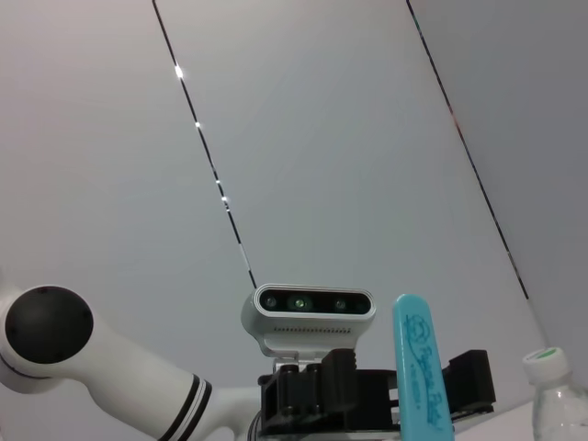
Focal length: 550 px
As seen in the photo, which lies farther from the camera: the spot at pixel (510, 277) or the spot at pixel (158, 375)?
spot at pixel (510, 277)
